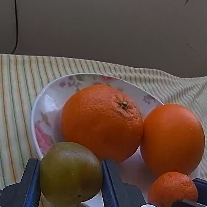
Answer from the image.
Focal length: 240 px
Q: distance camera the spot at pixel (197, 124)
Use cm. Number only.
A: 20.5
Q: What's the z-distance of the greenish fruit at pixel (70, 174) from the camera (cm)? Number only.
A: 9.9
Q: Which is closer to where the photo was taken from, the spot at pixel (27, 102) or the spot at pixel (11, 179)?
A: spot at pixel (11, 179)
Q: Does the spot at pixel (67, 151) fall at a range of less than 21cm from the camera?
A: yep
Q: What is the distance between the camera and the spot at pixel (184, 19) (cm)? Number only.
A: 59.9
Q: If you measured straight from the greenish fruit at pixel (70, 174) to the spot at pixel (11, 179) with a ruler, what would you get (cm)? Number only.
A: 10.0
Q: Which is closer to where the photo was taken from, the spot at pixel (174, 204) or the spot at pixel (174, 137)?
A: spot at pixel (174, 204)
